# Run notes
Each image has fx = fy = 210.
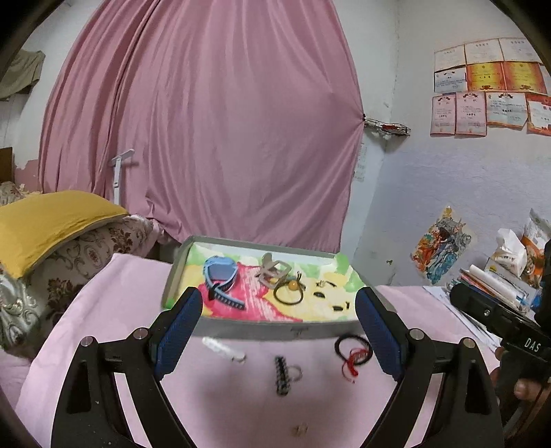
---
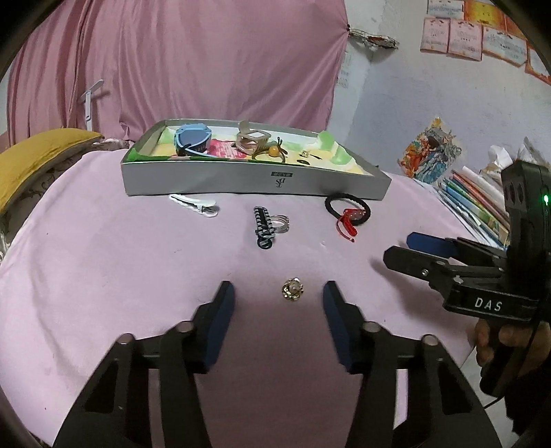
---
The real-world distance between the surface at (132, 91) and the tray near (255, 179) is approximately 48.0 in.
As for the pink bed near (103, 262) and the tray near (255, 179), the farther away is the tray.
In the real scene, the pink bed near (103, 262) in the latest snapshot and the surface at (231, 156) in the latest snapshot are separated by 9.2 in, point to point.
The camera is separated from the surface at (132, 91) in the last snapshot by 30.5 in.
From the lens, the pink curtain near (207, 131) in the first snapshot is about 42.7 in away.
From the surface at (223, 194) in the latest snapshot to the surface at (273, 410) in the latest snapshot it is 7.6 in.
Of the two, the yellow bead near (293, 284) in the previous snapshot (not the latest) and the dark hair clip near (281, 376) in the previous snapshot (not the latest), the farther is the yellow bead.
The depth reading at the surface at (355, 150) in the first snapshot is 49.9 in.
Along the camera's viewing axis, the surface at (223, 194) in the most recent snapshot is 8.3 in out.
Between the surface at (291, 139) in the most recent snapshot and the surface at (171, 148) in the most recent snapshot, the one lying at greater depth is the surface at (291, 139) in the most recent snapshot.
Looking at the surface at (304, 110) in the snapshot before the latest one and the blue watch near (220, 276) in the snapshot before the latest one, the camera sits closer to the blue watch near (220, 276) in the snapshot before the latest one.
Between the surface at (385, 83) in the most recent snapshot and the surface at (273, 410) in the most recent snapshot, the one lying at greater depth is the surface at (385, 83) in the most recent snapshot.
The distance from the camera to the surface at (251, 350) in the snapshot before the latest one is 8.8 in.
